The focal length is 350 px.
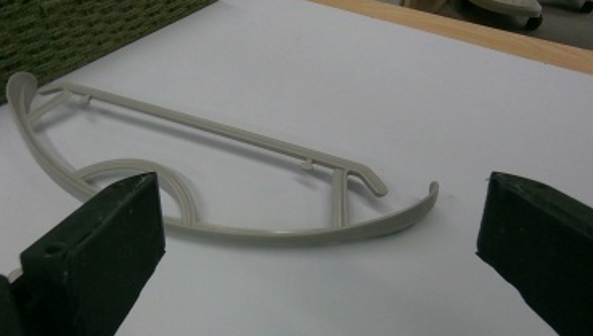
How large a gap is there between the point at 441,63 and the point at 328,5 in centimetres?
22.1

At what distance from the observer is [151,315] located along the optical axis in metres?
0.202

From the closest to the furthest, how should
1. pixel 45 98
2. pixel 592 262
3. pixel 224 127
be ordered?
pixel 592 262
pixel 224 127
pixel 45 98

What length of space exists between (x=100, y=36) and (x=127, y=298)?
16.35 inches

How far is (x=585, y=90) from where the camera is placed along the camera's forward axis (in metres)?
0.326

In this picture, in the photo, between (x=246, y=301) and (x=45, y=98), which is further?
(x=45, y=98)

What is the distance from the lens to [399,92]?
0.338m

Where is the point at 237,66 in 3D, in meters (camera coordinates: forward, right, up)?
(0.383, -0.066, 0.112)

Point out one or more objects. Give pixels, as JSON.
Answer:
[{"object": "hanger", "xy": [214, 129]}]

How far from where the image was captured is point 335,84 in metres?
0.351

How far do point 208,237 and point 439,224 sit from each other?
15.6cm

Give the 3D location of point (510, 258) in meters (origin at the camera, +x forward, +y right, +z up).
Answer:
(0.085, 0.051, -0.022)

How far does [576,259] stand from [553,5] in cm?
218.6

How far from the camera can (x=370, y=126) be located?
30.7cm

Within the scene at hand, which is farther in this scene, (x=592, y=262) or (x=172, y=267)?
(x=172, y=267)

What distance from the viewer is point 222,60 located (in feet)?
1.291

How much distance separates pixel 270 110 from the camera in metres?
0.328

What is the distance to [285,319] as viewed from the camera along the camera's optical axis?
0.198 m
